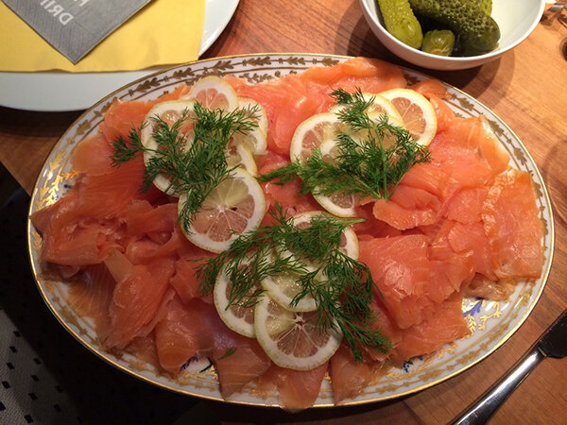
Operator: Please work out how wide the smoked salmon platter at [274, 220] is. Round it.
Robot: Roughly 25 cm.
Operator: Figure out the length of the oval serving platter at [205, 382]. Round it.
Robot: Maybe 37 cm.
Operator: the oval serving platter at [205, 382] how wide
Round it.
Robot: It's about 25 cm across.
Operator: How long is the smoked salmon platter at [274, 220]? Round it.
Robot: Around 37 cm long.
